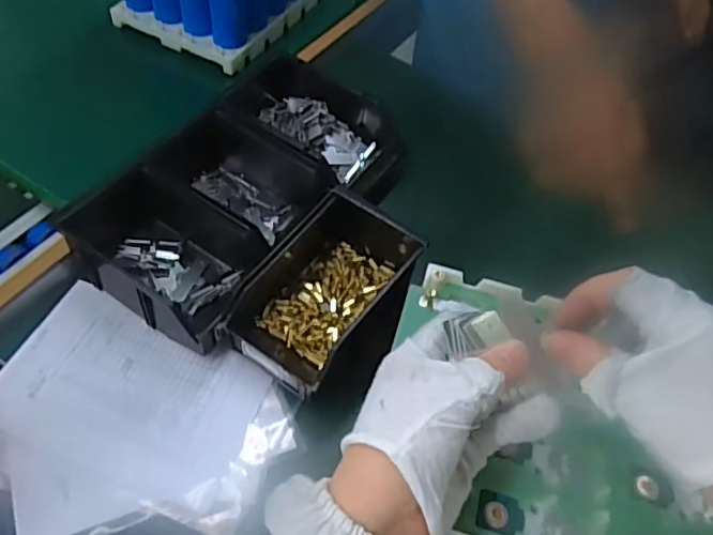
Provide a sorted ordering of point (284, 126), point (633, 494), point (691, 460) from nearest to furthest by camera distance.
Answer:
point (691, 460) → point (633, 494) → point (284, 126)

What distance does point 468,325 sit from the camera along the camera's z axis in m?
0.337

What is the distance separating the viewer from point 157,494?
18.74 inches

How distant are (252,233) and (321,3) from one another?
0.408 metres

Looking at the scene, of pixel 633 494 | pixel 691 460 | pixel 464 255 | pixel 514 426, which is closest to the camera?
pixel 691 460

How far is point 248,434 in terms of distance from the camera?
1.688ft

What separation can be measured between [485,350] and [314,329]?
0.251 metres

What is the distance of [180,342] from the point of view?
0.549m

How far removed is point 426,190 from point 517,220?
0.116 metres

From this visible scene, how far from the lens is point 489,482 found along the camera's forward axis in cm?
36.4

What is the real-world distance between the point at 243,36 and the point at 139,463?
18.53 inches

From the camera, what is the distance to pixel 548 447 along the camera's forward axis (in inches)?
14.69

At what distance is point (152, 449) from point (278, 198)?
0.945ft

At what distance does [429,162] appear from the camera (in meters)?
0.751

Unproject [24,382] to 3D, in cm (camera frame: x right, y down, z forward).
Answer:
(-27.3, 9.5, 50.5)

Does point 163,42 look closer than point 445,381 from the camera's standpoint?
No

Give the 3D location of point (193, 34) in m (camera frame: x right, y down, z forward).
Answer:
(-0.187, -0.267, 0.704)

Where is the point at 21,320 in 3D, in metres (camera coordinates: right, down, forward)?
(-0.298, 0.047, 0.547)

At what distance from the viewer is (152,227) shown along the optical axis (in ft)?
2.007

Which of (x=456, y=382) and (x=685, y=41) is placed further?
(x=685, y=41)

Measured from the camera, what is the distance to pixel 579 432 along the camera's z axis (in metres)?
0.374

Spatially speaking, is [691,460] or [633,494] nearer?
[691,460]

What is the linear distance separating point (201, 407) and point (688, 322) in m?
0.382
